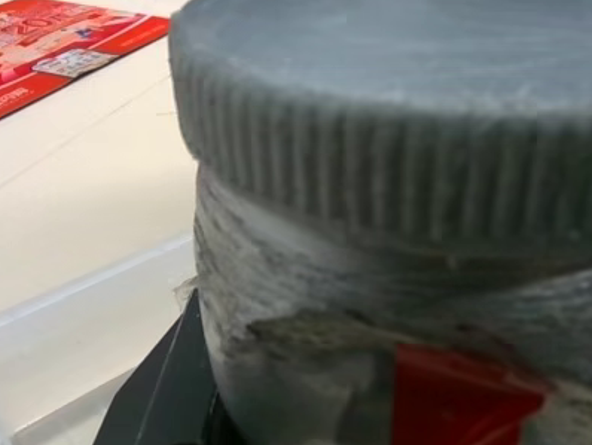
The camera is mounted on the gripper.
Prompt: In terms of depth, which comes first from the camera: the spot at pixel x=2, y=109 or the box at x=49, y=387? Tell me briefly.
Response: The box at x=49, y=387.

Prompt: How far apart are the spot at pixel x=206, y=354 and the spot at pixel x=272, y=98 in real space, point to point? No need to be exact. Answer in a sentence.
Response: They're about 4 centimeters apart.

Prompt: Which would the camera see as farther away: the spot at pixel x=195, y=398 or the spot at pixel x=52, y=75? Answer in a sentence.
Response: The spot at pixel x=52, y=75 is more distant.

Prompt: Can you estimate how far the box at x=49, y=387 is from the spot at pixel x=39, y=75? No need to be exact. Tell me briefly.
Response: About 33 centimeters apart.

